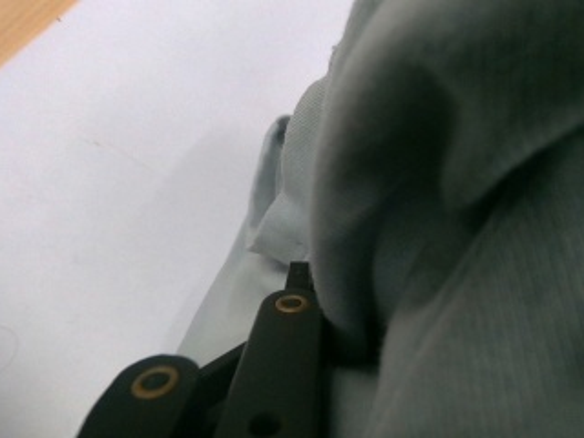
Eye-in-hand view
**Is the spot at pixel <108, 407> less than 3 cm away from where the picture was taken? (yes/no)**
No

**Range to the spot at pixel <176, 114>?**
Around 29.5 cm

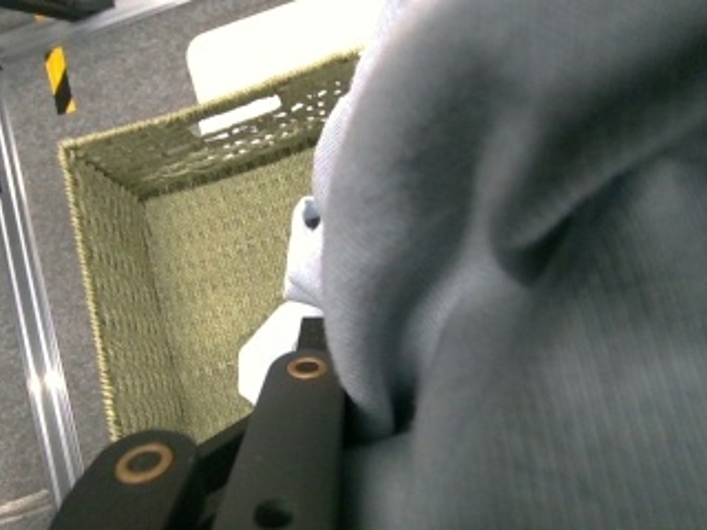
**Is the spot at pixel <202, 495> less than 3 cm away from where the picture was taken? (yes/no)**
No

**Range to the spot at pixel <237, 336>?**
Around 43.9 cm

